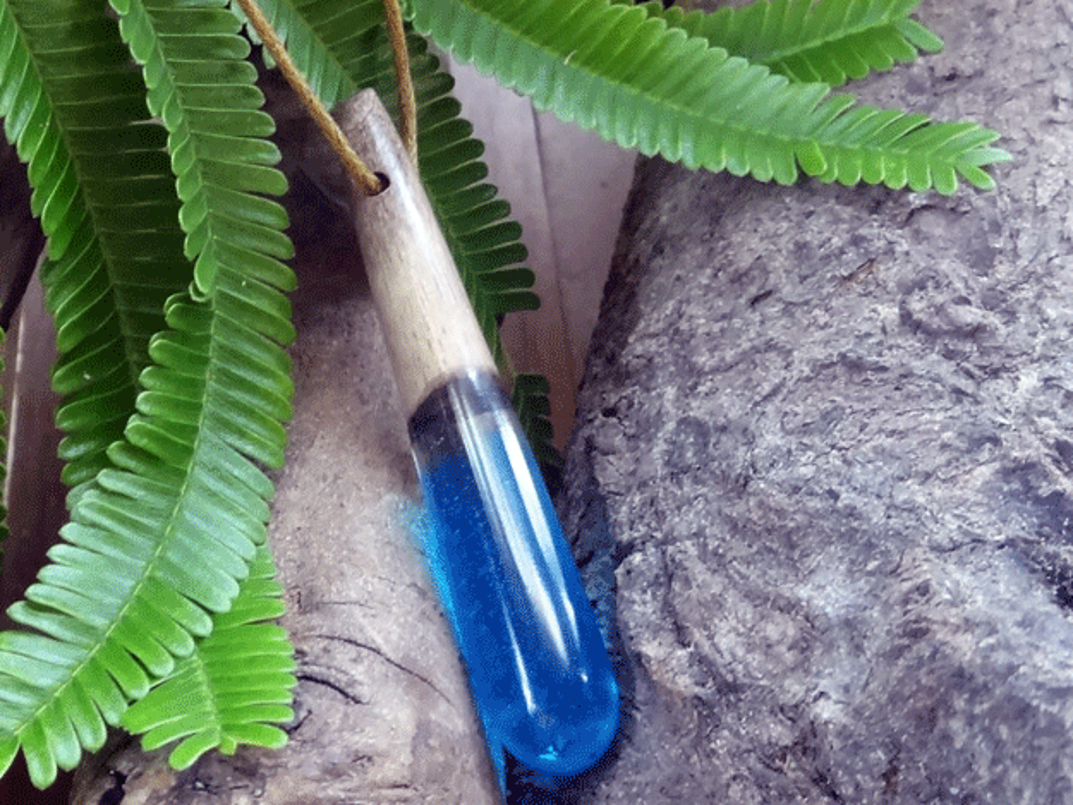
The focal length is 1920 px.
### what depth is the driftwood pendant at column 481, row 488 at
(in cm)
Approx. 15.3 cm.

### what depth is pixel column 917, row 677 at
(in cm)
Approx. 13.9 cm.

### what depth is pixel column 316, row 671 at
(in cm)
Approx. 15.2 cm.

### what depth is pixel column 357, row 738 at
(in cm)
Approx. 14.8 cm.

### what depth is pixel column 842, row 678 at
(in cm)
Approx. 14.3 cm.

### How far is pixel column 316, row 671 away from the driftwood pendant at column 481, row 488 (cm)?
Approx. 2.0 cm.

